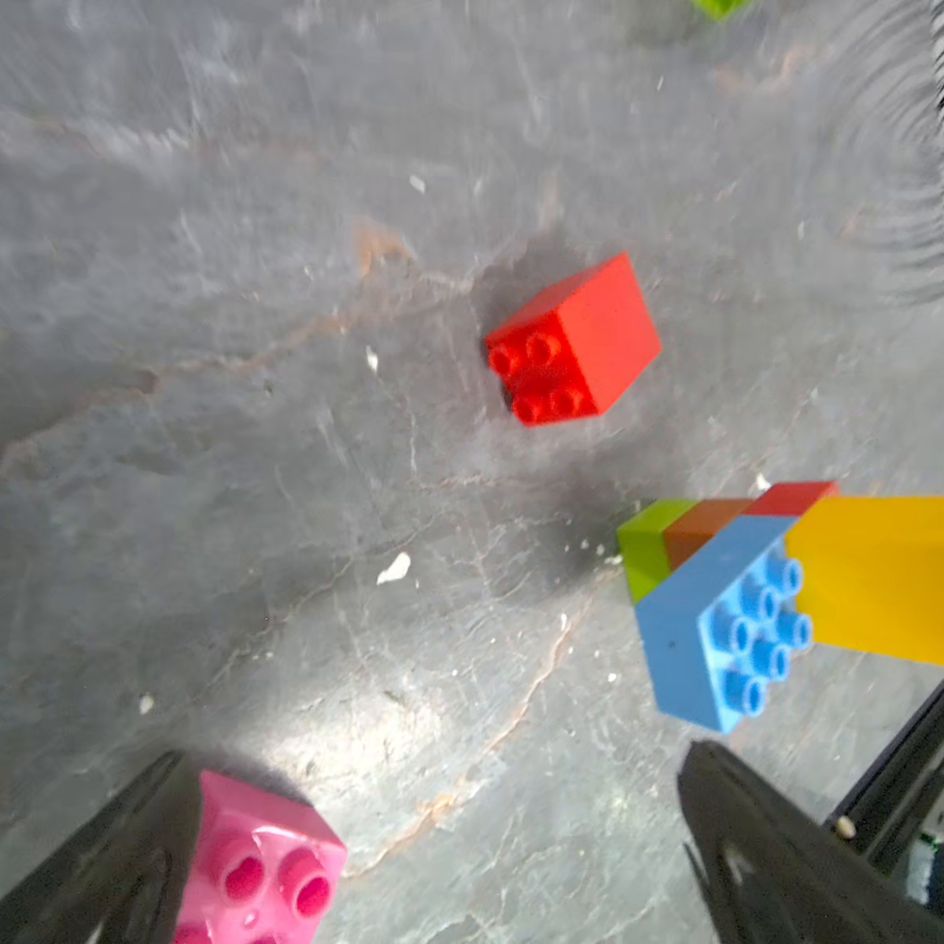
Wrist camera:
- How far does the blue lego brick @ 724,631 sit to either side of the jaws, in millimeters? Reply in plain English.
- Lining my fingers up with the blue lego brick @ 724,631 takes a sideways move of 71 millimeters right.
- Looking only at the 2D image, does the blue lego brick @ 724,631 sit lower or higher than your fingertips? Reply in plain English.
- The blue lego brick @ 724,631 is higher in the 2D image.
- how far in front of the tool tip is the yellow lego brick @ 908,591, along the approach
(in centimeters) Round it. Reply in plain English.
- The axial distance from the jaws to the yellow lego brick @ 908,591 is 5 centimeters.
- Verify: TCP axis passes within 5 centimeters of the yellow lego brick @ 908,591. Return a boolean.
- False
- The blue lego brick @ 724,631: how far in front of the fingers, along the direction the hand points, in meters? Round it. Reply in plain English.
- Ignoring sideways offset, the blue lego brick @ 724,631 is ahead of the fingertips along the gripper's axis by 0.04 meters.
